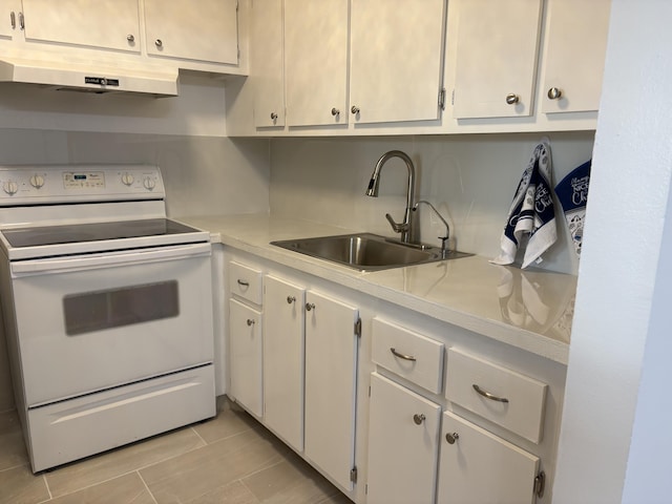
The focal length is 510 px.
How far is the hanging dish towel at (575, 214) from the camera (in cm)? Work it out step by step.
Opposite edges: (591, 159), (578, 257)
Physical size: about 29.9 cm
Size in the image = sqrt((591 - 578)^2 + (257 - 159)^2) = 99 px
Distance from the camera = focal length * physical size / size in the image = 510 * 29.9 / 99 = 154.0 cm
